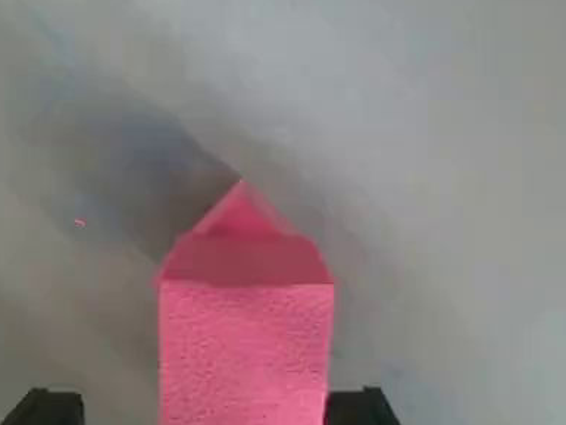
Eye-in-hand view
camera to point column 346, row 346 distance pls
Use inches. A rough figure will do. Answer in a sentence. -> It's 13in away.
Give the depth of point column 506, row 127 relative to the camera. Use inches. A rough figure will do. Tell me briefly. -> Close to 12in.
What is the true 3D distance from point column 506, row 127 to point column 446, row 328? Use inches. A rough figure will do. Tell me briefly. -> 5in
